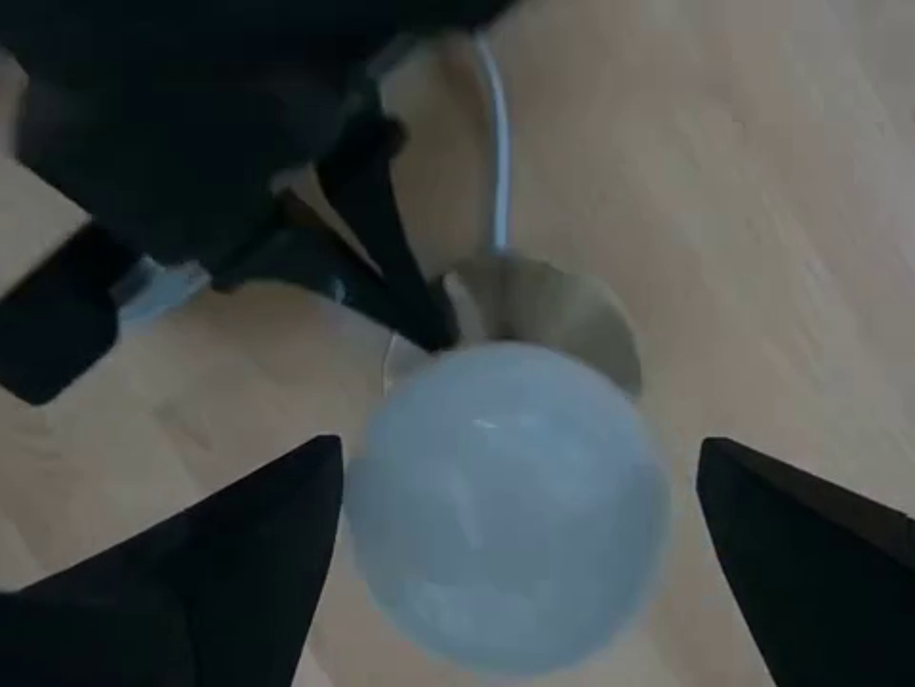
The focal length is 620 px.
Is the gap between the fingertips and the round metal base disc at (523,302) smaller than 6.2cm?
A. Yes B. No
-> B
